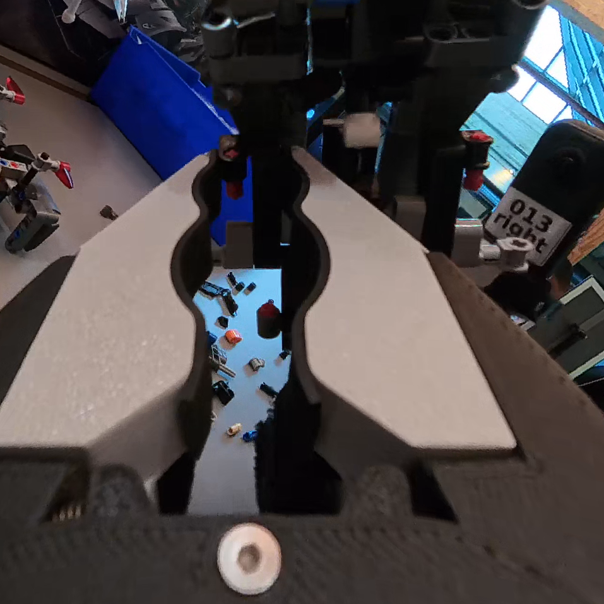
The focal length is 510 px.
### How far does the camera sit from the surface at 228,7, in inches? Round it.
~4 in

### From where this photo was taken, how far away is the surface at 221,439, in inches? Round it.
~13 in

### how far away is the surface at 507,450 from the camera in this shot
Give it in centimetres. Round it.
~7 cm

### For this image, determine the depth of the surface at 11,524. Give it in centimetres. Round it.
~6 cm

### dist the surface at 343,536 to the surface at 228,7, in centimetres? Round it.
~10 cm

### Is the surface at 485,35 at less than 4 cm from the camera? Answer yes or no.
no

